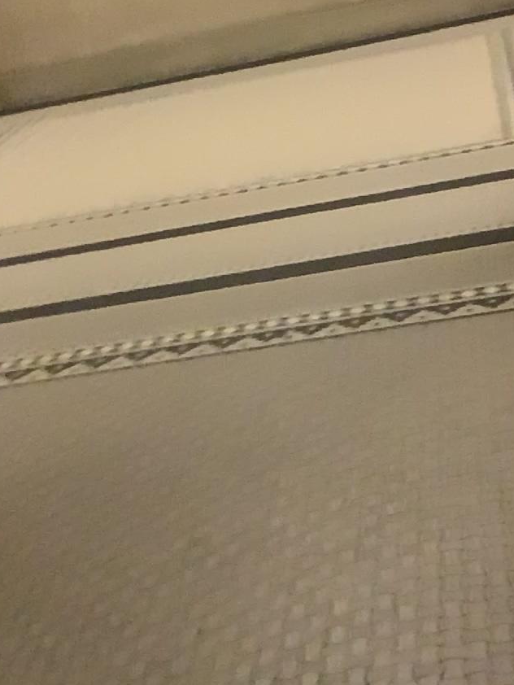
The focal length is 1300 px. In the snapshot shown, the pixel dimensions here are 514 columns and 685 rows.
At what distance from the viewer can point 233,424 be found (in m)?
3.17

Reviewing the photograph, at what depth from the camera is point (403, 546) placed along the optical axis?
2.50m

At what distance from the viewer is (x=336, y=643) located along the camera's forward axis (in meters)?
2.27

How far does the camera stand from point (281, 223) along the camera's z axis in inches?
180

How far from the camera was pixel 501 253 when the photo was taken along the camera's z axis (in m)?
3.83

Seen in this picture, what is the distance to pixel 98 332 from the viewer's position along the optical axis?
13.1ft

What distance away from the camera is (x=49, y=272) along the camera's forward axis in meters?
4.62

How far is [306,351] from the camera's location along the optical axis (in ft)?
11.4
